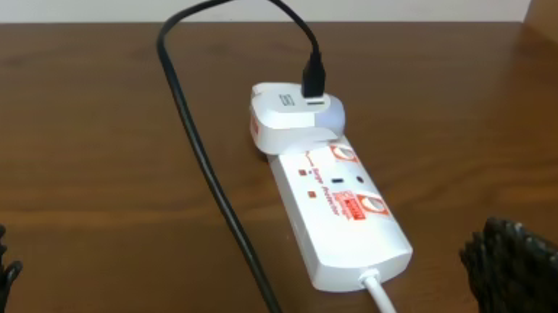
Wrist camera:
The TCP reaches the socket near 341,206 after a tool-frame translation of 0.072 meters to the right, 0.120 meters down and 0.176 meters forward.
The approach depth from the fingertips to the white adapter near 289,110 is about 0.237 meters.
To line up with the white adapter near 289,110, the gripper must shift right.
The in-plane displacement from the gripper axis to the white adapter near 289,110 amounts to 0.043 meters to the right and 0.081 meters down.
